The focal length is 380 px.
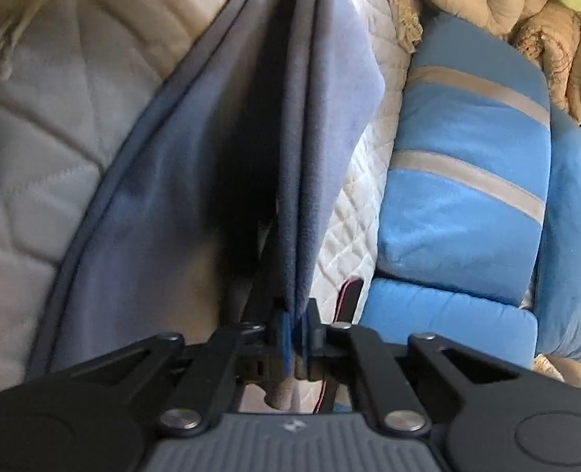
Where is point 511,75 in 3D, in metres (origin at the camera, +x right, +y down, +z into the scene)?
(0.464, -0.330, 0.648)

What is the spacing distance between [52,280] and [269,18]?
0.546 feet

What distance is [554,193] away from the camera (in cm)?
67.7

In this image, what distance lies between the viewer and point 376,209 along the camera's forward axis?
1.800 ft

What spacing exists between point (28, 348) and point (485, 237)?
2.071 feet

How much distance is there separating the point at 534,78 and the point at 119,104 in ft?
2.804

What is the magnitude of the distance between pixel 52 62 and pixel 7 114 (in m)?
0.026

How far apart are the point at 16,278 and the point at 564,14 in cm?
103.8

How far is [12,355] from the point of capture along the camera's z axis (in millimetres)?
103

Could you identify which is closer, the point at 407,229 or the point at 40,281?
the point at 40,281

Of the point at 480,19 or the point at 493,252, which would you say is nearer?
the point at 493,252

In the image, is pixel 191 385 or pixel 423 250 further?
pixel 423 250

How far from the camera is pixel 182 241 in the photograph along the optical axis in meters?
0.164

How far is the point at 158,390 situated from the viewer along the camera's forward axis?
0.071 metres

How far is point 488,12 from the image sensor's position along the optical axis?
63.2 cm

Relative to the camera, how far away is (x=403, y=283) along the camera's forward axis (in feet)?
1.924

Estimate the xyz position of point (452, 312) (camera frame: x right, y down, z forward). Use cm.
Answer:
(25.1, 12.2, 54.8)

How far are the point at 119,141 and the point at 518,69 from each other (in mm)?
826

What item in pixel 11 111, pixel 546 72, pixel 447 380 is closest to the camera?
pixel 447 380

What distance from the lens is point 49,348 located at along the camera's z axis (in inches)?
4.49

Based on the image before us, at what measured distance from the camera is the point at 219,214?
7.14 inches

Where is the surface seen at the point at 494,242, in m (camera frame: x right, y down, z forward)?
(0.344, 0.015, 0.579)

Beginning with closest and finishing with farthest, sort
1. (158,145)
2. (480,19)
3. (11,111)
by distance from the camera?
(11,111)
(158,145)
(480,19)
